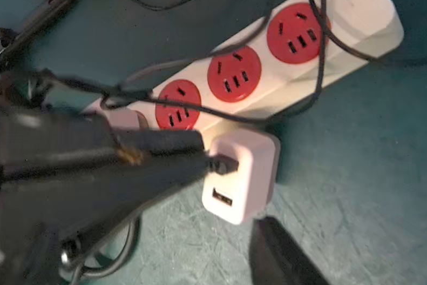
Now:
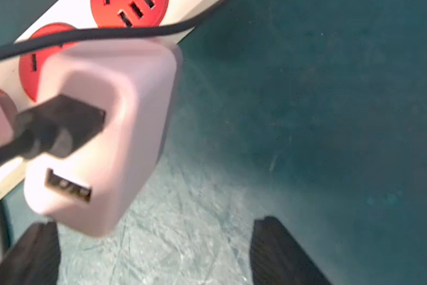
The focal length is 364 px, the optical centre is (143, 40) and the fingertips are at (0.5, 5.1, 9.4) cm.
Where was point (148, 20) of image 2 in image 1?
[242, 90]
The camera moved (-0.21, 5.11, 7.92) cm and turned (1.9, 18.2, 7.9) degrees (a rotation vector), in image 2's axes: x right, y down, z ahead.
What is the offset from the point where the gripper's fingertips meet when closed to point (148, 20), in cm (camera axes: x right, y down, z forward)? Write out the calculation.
In image 1: (242, 90)
Lens distortion: small, but non-square pixels can throw off triangulation
Estimated depth ~ 16.5 cm
Right of the camera = (x - centre x) * depth / focal length = (148 - 143) * 16.5 / 364 = 0.2 cm
Down from the camera = (y - centre y) * depth / focal length = (20 - 40) * 16.5 / 364 = -0.9 cm
From the fingertips = (right, down, depth) - fingertips = (0.2, -0.9, 16.5) - (0.5, 5.1, 9.4) = (-0.3, -6.0, 7.1) cm
Between the fingers? no
